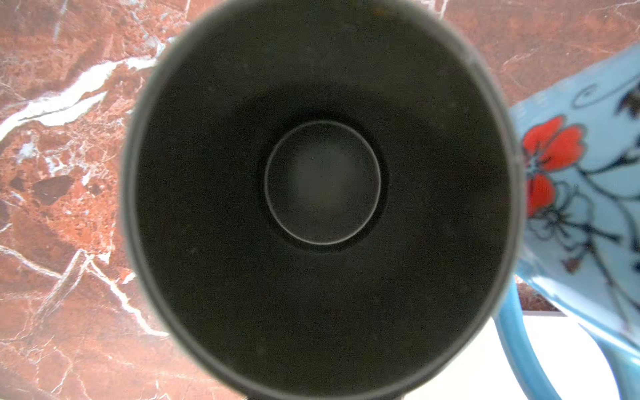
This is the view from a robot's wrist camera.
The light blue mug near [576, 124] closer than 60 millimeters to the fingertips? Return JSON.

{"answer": false}

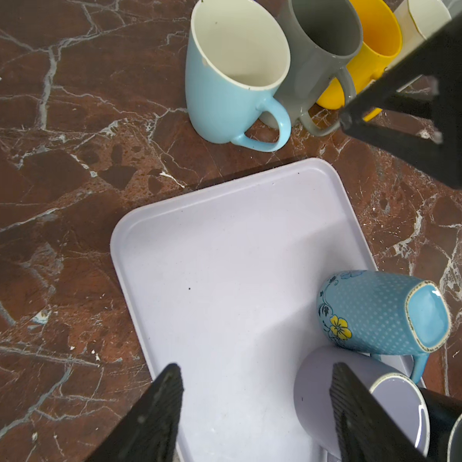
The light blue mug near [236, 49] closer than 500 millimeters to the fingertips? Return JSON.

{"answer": true}

